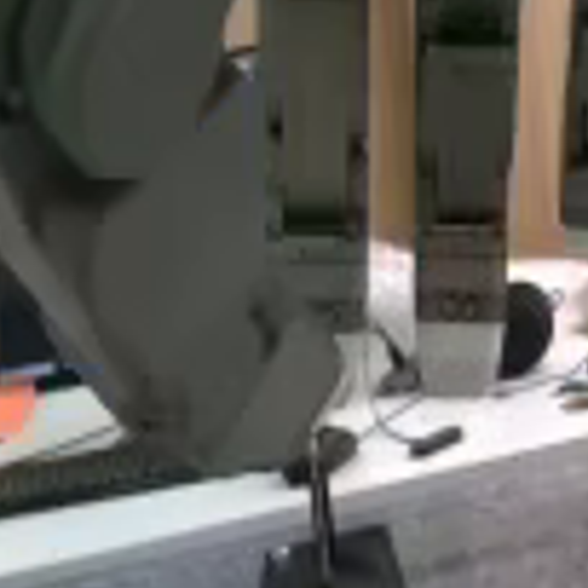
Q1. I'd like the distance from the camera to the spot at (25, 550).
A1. 82.4 cm

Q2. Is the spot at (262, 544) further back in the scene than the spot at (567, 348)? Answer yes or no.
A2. No

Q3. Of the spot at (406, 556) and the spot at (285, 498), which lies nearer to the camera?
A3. The spot at (406, 556)

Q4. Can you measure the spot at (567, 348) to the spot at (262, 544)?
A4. 81.8 cm

